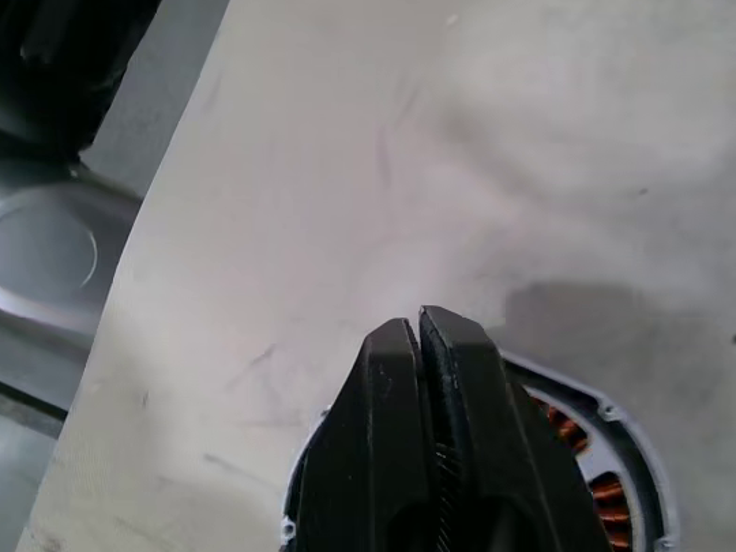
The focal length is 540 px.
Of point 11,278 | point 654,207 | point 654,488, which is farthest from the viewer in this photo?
point 11,278

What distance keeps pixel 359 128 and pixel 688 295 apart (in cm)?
9.5

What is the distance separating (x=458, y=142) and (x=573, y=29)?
41mm

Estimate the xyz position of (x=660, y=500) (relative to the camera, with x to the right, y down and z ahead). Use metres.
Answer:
(0.056, 0.043, 0.100)

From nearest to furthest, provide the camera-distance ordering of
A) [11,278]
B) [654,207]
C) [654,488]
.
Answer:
[654,488]
[654,207]
[11,278]

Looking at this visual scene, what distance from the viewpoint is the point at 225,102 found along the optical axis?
16.9cm

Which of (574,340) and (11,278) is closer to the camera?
(574,340)

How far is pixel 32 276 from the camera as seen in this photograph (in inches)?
11.19

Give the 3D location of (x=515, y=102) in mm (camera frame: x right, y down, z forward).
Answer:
(40, -46, 146)

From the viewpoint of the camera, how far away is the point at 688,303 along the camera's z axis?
0.118m

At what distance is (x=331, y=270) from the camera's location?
6.11 inches

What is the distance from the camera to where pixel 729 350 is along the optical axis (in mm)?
115

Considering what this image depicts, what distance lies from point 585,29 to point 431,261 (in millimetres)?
73

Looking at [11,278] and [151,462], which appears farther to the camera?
[11,278]

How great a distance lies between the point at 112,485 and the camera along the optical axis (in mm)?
162

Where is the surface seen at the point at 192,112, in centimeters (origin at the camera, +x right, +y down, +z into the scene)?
(-5.6, -5.2, 17.3)

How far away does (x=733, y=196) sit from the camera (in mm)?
129

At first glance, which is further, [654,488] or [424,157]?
[424,157]

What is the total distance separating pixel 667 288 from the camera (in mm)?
120

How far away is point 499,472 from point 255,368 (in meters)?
0.109

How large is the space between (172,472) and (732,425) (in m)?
0.147

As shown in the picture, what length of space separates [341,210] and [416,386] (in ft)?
0.302

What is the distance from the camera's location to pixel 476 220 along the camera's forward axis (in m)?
0.134
